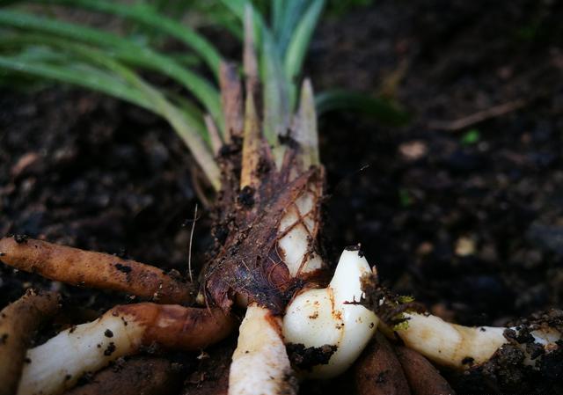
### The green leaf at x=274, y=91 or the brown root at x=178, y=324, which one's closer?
brown root

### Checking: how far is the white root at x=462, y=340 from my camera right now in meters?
0.177

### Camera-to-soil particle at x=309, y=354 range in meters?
0.170

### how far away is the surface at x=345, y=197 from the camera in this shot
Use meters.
0.268

